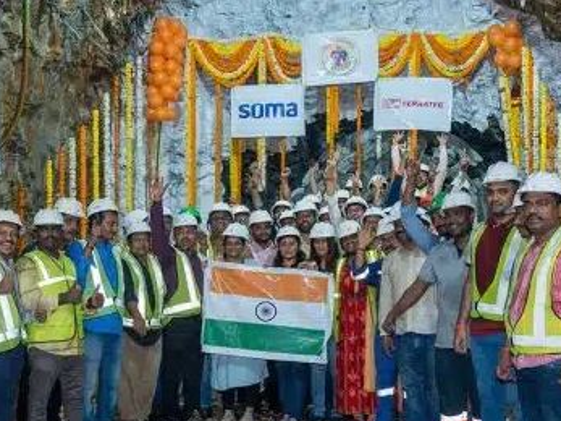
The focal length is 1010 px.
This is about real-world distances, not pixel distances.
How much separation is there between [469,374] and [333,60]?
8.72m

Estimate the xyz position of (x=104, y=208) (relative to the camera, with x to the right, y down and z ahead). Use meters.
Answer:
(-1.44, -0.02, 8.23)

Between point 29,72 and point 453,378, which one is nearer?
point 453,378

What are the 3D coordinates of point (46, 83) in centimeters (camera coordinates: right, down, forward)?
(-283, -153, 1220)

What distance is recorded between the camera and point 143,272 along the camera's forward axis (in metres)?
8.48

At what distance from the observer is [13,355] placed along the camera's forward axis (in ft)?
22.3

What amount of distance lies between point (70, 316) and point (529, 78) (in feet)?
30.5

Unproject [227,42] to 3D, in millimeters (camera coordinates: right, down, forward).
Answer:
(-804, -2507, 15277)

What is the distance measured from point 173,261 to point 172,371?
3.18ft

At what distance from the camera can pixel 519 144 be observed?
1458 centimetres

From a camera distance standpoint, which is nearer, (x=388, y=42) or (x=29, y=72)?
(x=29, y=72)

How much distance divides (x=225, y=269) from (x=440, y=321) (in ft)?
9.01

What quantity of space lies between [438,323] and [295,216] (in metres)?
4.22

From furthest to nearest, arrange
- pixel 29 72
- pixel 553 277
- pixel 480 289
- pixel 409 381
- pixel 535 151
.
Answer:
pixel 535 151
pixel 29 72
pixel 409 381
pixel 480 289
pixel 553 277

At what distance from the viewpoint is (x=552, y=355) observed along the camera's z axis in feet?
16.8

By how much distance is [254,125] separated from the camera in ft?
49.3

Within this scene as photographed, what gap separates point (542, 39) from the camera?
48.4ft

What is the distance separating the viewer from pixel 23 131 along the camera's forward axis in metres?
11.7

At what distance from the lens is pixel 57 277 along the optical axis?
7122 mm

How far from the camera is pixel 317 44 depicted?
49.4ft

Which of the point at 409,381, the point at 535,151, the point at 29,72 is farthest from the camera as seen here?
the point at 535,151

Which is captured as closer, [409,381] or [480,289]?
[480,289]

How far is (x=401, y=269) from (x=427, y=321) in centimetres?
52
